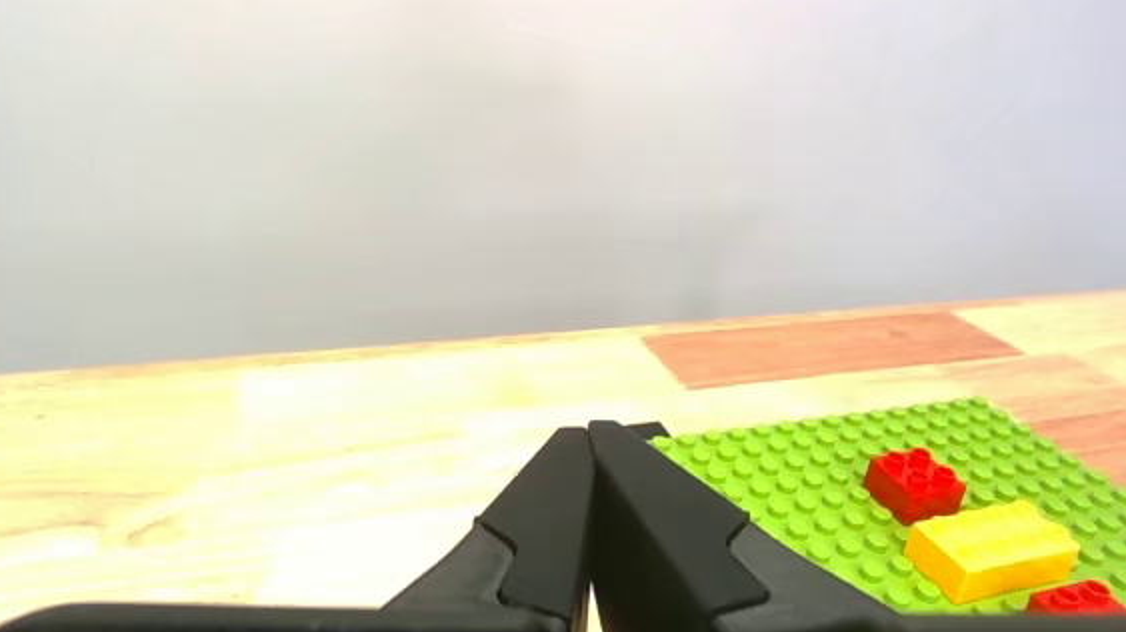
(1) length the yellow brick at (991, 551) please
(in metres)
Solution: At full length, the yellow brick at (991, 551) measures close to 0.070 m.
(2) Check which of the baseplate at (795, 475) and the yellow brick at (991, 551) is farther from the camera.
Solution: Seen from the camera, of the baseplate at (795, 475) and the yellow brick at (991, 551) the further one is the baseplate.
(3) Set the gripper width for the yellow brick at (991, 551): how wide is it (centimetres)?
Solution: The span of the yellow brick at (991, 551) from edge to edge is 3.8 cm.
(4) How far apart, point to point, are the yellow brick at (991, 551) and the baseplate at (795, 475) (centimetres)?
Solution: The yellow brick at (991, 551) and the baseplate at (795, 475) are 9.7 cm apart.
